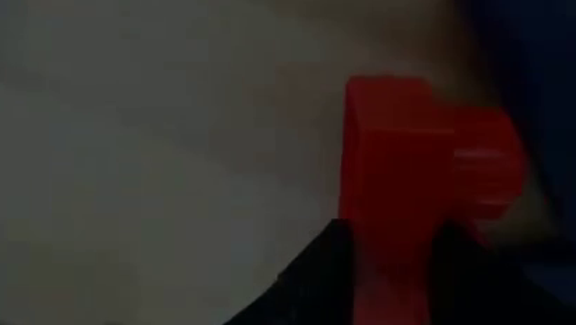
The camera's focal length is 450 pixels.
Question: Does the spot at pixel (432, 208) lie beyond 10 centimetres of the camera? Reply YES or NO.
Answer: NO

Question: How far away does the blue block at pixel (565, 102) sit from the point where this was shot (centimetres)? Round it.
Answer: About 9 centimetres from the camera.

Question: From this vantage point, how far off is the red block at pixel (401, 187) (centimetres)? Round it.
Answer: The red block at pixel (401, 187) sits about 8 centimetres away.

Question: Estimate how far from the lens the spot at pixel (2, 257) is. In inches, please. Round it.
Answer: About 7 inches from the camera.

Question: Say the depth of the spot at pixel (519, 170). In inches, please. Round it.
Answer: The depth is 3 inches.

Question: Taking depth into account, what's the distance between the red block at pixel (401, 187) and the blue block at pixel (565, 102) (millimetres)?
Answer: Looks like 40 millimetres.

